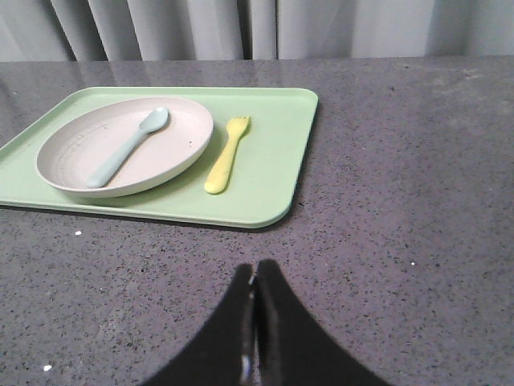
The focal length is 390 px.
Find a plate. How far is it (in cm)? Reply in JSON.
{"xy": [84, 142], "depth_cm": 48.7}
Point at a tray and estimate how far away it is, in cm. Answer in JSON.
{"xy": [258, 196], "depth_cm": 38.4}
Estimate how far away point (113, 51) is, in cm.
75.6
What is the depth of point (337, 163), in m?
0.416
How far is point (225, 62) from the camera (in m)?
0.674
